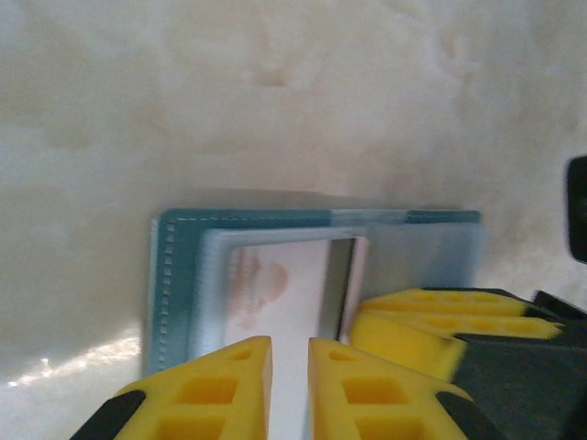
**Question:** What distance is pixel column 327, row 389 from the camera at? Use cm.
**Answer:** 7 centimetres

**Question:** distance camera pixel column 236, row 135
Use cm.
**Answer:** 10 centimetres

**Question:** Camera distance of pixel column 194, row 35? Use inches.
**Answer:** 4 inches

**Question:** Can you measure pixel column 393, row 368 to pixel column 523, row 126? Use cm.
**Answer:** 19 centimetres

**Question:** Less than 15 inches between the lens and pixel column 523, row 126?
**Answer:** yes

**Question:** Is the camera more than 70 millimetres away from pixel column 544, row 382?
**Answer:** yes

